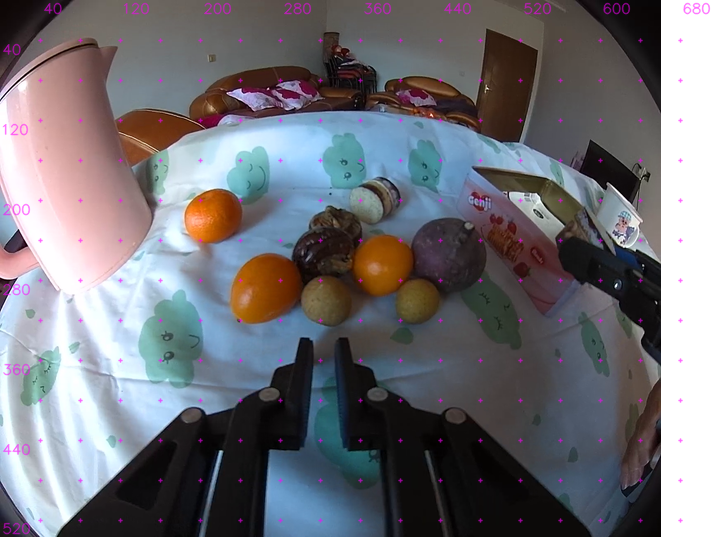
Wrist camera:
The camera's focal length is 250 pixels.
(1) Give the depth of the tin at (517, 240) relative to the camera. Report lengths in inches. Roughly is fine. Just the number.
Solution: 6
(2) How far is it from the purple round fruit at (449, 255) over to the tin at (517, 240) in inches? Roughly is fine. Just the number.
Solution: 4
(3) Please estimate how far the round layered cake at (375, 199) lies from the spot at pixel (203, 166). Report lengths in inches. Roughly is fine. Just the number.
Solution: 7
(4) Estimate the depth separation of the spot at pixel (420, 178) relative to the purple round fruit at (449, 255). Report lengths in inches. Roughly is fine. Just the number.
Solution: 5
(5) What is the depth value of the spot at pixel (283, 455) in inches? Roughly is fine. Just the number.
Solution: 4
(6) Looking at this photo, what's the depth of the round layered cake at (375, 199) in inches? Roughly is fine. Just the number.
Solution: 7
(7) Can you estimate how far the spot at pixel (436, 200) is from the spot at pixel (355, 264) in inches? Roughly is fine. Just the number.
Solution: 6
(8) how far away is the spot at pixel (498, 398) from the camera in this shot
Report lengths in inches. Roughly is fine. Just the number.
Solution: 4
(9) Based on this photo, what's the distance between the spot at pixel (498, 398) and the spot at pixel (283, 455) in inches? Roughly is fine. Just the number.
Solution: 5
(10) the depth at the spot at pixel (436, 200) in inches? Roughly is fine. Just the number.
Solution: 9
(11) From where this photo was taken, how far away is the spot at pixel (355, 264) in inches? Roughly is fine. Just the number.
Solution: 6
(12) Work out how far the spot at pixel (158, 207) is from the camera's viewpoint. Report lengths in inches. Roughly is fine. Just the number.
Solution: 9
